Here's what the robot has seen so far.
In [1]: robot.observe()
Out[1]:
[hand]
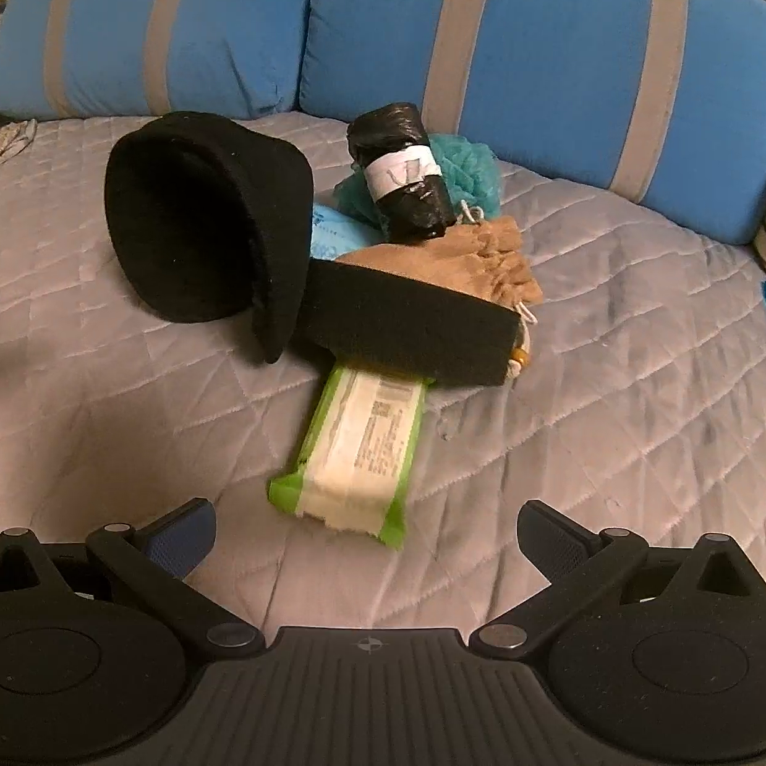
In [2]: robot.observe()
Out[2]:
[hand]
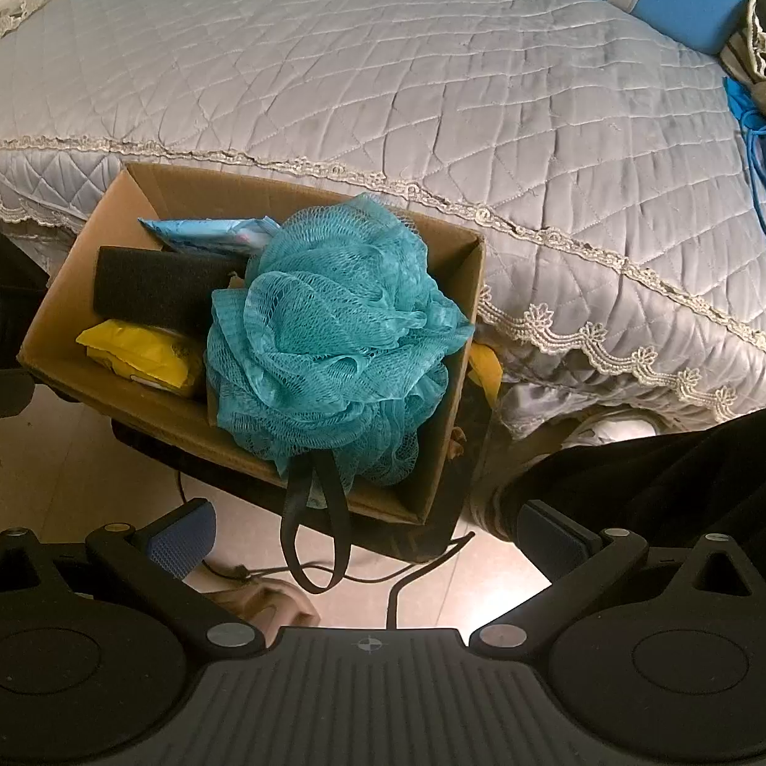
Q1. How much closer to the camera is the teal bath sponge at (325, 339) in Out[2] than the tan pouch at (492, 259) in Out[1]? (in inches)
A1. 3.6 inches

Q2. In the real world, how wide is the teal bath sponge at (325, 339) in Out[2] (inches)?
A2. about 4.3 inches

